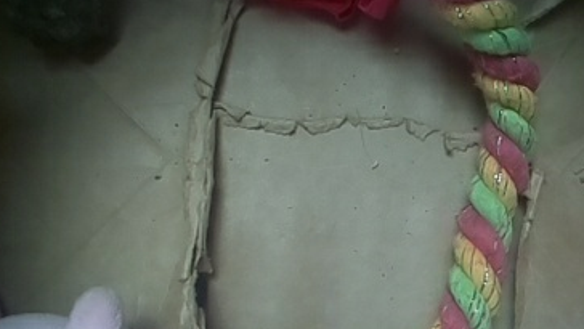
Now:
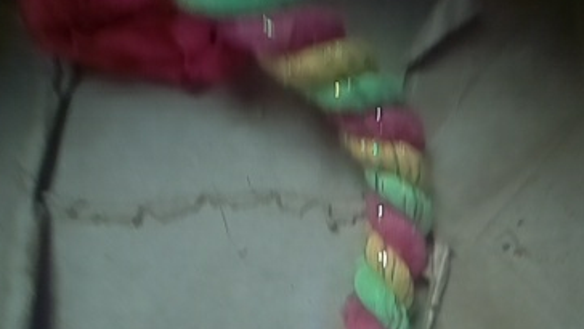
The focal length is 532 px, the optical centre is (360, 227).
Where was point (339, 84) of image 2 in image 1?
[493, 33]
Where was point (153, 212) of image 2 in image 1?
[305, 126]
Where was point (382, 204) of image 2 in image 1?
[501, 135]
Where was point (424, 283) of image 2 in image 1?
[523, 201]
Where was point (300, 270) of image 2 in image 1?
[422, 183]
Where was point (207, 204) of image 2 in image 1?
[349, 123]
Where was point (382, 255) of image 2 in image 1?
[498, 175]
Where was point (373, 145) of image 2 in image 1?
[503, 86]
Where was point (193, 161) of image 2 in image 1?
[340, 87]
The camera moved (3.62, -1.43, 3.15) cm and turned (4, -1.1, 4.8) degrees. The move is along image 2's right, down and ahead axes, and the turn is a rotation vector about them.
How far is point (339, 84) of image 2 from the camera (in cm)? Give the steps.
Same point in image 1: (493, 33)
Lens distortion: small
Corrected for the turn = (493, 33) rotated by (-4, 1.1, -4.8) degrees = (486, 63)
Disparity in x = 486 - 339 = 147 px
Pixels from centre = 486 - 360 = 126 px
Depth = (focal length * move right - pixels from centre * move ahead) / disparity = (532 * 3.62 - 126 * 3.15) / 147 = (1925.84 - 396.9) / 147 = 1528.94 / 147 = 10.4 cm
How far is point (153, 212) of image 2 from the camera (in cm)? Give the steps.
Same point in image 1: (305, 126)
Lens distortion: small
Corrected for the turn = (305, 126) rotated by (-4, 1.1, -4.8) degrees = (309, 169)
Disparity in x = 309 - 153 = 156 px
Pixels from centre = 309 - 360 = -51 px
Depth = (focal length * move right - pixels from centre * move ahead) / disparity = (532 * 3.62 - (-51) * 3.15) / 156 = (1925.84 - (-160.65)) / 156 = 2086.49 / 156 = 13.4 cm
